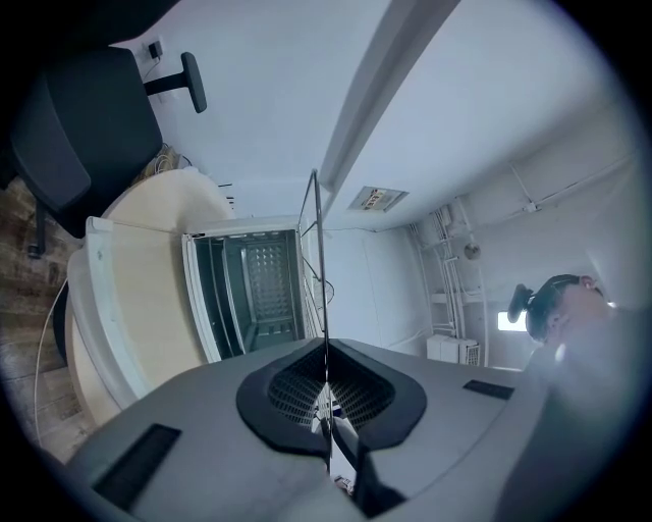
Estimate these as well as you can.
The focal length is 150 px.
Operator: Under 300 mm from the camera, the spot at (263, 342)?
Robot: no
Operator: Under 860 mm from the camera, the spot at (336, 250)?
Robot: no
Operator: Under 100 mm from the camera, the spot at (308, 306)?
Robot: no
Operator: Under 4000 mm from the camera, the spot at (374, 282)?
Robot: yes
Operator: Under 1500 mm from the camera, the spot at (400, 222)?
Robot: no
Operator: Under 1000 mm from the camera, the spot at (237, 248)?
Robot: yes
